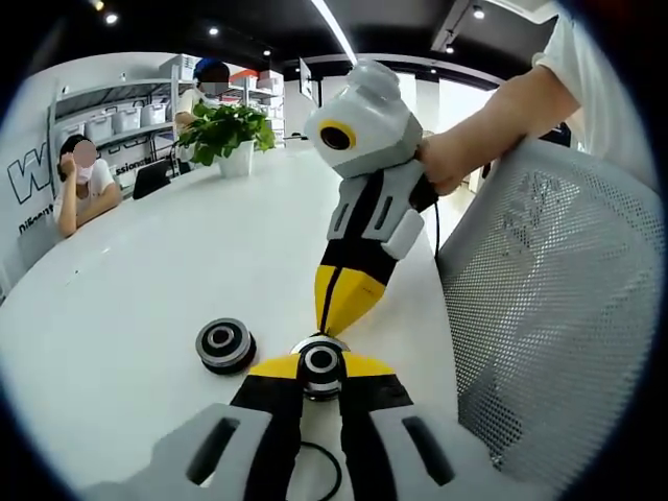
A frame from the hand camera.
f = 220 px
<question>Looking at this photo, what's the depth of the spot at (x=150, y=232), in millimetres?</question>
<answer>I'd estimate 345 mm.</answer>
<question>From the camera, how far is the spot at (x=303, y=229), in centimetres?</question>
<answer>Around 32.3 cm.</answer>
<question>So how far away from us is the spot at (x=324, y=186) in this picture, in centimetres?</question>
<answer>It's roughly 53.8 cm from the lens.</answer>
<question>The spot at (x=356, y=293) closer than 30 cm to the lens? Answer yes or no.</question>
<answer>Yes.</answer>
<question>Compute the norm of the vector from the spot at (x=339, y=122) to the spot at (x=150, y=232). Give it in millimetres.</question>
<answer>I'd say 437 mm.</answer>
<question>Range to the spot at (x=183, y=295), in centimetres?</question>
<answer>I'd estimate 19.5 cm.</answer>
